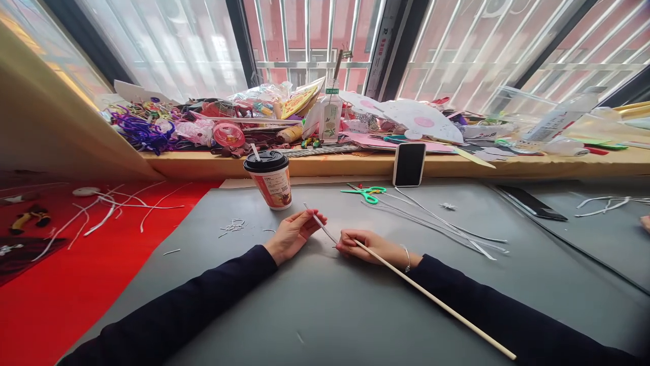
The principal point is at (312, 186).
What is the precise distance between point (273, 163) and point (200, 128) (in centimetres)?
45.5

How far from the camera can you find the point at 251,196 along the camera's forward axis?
19.16 inches

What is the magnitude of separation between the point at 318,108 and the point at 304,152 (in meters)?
0.218

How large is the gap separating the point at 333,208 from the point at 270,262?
21.3 centimetres

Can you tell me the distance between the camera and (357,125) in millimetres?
661

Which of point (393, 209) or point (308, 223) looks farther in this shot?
point (393, 209)

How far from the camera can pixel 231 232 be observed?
35.5cm

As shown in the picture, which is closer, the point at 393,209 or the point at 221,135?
the point at 393,209

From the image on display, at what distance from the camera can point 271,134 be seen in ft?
2.050

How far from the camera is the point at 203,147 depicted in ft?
1.907

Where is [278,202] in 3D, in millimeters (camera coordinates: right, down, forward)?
(-82, 50, 382)

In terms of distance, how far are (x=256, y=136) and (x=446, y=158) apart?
63.4 centimetres

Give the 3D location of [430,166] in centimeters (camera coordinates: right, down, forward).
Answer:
(34.2, -8.0, 46.6)

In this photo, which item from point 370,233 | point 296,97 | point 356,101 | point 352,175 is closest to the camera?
point 370,233

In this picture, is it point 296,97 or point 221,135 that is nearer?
point 221,135

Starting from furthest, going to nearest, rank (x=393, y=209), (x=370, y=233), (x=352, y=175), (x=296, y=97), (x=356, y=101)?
(x=296, y=97)
(x=356, y=101)
(x=352, y=175)
(x=393, y=209)
(x=370, y=233)

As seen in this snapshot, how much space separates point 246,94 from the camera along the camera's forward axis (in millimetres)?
742

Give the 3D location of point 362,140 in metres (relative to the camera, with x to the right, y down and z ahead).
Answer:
(0.178, -0.222, 0.578)

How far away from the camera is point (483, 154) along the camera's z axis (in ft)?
1.691

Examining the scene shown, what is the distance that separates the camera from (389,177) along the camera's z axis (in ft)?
1.822

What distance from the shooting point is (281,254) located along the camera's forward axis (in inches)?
10.39

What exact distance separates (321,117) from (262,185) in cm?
39.5

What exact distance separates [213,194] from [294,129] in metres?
0.394
